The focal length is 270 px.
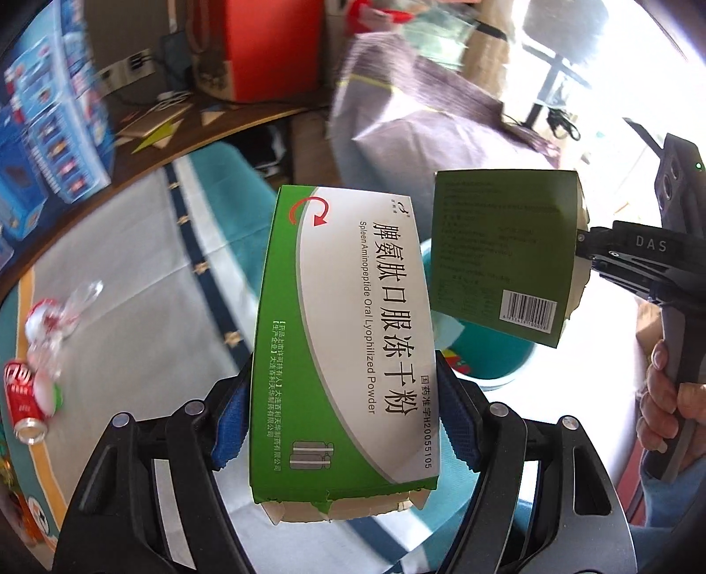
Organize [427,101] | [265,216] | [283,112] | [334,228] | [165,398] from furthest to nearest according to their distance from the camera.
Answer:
[427,101] → [283,112] → [265,216] → [165,398] → [334,228]

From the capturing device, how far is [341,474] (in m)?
0.077

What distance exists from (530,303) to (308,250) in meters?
0.117

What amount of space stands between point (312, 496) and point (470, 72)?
0.987 meters

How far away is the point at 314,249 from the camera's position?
0.115 m

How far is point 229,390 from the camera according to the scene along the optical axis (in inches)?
3.25

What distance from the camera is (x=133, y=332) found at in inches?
8.44

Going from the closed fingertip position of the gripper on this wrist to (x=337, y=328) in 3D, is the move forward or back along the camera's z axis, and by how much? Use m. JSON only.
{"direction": "back", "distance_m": 0.030}

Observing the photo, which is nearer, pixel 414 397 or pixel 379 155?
pixel 414 397

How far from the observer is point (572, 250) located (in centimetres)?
9.6

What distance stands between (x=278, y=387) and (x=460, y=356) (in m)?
0.441

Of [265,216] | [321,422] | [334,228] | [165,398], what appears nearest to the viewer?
[321,422]

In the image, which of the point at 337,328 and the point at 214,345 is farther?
the point at 214,345

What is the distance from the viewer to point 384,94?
39.0 centimetres

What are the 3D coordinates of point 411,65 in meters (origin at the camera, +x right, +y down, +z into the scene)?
(0.130, -0.436, 0.390)

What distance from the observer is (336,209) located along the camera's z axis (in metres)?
0.127

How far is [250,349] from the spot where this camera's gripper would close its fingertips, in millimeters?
126

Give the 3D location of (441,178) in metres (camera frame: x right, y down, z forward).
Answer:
(0.059, -0.066, 0.148)

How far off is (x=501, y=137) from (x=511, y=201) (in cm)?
53.8

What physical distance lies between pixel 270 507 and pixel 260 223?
281 millimetres

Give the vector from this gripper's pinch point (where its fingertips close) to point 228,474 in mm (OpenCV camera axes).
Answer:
(-94, 117, 35)

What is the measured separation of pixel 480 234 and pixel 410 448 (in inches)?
4.73

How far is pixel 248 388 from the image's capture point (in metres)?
0.091

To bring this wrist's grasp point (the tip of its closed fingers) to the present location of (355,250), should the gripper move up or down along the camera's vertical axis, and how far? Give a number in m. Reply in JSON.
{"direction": "up", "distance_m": 0.051}

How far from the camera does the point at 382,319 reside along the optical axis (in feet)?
0.347

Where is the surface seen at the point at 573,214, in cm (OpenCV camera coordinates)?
(11.1, -3.5, 9.4)

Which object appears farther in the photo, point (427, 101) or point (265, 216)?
point (427, 101)
